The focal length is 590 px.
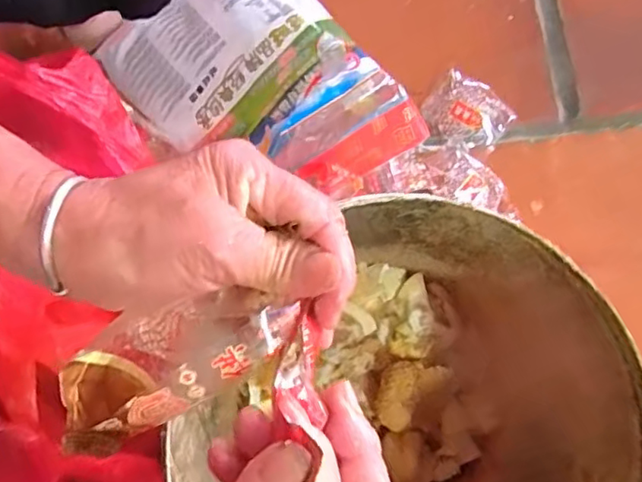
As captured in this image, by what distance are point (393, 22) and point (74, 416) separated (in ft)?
2.146

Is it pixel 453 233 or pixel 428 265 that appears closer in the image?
pixel 453 233

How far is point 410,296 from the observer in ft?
1.867

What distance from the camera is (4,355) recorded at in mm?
481

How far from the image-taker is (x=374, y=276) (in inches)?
22.61

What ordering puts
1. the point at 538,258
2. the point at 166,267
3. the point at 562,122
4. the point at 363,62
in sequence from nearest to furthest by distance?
the point at 166,267 < the point at 538,258 < the point at 363,62 < the point at 562,122

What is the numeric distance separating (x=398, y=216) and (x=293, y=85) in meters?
0.226

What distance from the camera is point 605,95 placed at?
2.437 feet

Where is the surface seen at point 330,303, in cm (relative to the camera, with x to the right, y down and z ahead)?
(0.4, 2.5, 23.4)

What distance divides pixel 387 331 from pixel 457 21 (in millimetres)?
428

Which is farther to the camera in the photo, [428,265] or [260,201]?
[428,265]

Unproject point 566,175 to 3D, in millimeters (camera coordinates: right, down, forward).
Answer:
(288, -76, 687)

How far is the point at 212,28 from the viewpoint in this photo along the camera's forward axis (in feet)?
1.920

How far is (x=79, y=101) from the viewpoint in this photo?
42.6cm

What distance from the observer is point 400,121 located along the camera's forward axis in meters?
0.606

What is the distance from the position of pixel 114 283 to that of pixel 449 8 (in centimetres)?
65.4

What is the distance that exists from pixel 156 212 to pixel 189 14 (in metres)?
0.448

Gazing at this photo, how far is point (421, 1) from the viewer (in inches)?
29.25

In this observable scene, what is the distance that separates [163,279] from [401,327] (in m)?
0.359

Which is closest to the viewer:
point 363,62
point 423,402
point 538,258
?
point 538,258

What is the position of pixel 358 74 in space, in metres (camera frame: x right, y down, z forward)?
(0.037, -0.165, 0.581)

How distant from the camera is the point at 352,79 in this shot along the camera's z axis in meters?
0.577

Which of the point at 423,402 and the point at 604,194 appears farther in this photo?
the point at 604,194
